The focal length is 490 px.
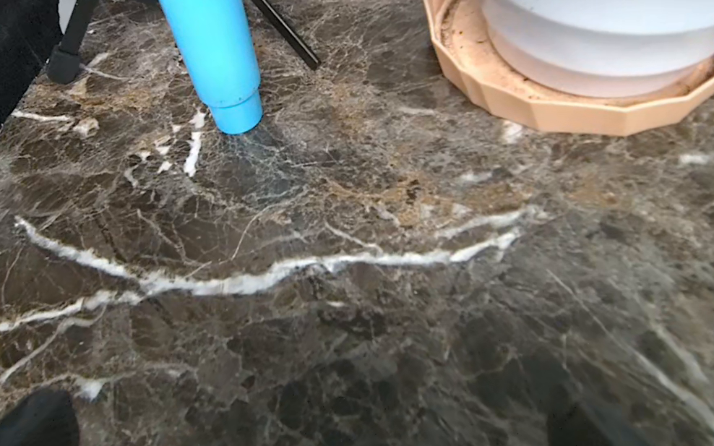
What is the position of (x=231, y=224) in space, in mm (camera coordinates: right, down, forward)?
(-54, 0, 206)

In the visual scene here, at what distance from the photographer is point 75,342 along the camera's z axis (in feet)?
0.62

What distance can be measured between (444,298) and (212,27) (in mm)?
128

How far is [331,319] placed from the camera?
181 mm

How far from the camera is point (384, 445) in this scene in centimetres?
16.1

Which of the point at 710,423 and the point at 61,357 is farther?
the point at 61,357

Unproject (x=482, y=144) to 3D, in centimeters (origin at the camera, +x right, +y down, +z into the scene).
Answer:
(5.2, -3.2, 20.9)

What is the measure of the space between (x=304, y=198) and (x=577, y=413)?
131 mm

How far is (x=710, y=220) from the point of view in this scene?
0.596 ft

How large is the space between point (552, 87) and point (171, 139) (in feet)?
0.58

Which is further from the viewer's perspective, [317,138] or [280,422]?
[317,138]

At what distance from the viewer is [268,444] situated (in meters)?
0.16

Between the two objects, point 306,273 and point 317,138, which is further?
point 317,138

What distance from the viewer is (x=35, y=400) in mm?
86

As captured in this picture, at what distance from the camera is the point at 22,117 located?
0.851ft

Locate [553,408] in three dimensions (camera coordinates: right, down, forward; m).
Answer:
(0.056, 0.049, 0.160)

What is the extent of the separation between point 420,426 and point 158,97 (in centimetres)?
19.7

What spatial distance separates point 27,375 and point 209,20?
0.474ft

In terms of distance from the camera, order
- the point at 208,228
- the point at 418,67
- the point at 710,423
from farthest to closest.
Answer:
the point at 418,67 → the point at 208,228 → the point at 710,423

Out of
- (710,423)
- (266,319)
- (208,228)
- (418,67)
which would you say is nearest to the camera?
(710,423)

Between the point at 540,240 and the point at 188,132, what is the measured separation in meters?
0.17

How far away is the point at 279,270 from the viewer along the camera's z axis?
0.19m

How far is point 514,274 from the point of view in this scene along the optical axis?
0.18 metres
